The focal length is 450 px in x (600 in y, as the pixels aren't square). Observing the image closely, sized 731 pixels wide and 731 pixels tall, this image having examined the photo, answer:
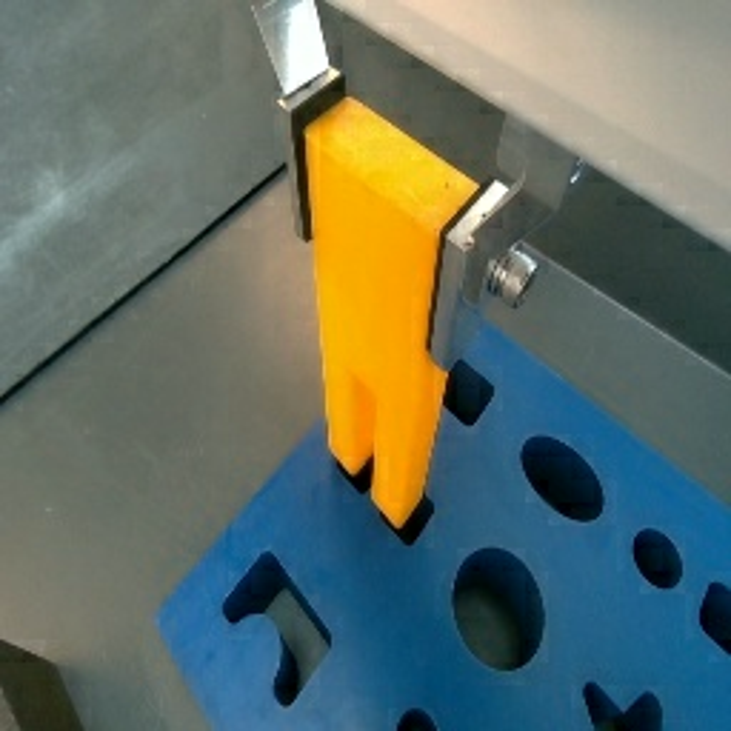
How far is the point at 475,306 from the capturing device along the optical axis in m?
0.11

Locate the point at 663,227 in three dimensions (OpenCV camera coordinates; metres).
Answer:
(0.220, -0.075, 0.317)

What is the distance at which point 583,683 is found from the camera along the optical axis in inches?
7.61

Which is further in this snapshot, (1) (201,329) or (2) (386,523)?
(1) (201,329)

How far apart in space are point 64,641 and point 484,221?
29.7 centimetres

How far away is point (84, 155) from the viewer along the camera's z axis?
14.96 inches

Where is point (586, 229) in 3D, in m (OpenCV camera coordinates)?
(0.184, -0.081, 0.355)

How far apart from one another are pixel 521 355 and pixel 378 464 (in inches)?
4.87

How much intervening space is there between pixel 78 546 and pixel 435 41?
313mm

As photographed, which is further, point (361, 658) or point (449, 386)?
point (449, 386)

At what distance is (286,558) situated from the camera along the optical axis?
22.7 cm

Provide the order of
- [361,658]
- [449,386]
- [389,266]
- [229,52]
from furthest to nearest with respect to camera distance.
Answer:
[229,52] > [449,386] > [361,658] > [389,266]

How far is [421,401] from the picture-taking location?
15.5 centimetres

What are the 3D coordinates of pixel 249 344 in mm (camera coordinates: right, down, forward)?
(-86, -13, 359)

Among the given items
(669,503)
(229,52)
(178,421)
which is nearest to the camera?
(669,503)

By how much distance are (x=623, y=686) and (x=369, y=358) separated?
158mm

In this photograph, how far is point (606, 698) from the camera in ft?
0.63

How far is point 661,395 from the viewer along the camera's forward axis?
0.32 metres

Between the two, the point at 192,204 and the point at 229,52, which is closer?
the point at 192,204

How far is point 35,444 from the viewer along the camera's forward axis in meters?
0.33

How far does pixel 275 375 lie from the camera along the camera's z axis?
1.126ft
